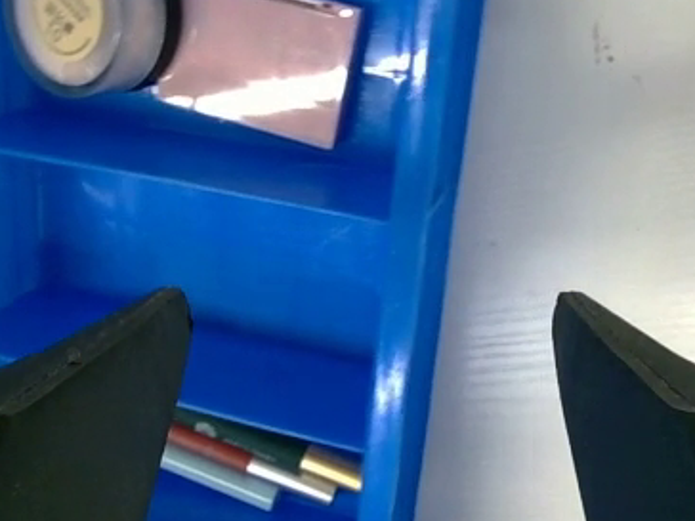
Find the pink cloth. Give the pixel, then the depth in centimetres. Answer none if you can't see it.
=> none
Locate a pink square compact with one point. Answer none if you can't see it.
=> x=256, y=54
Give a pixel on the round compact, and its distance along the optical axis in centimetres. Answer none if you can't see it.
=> x=81, y=2, 25.6 centimetres
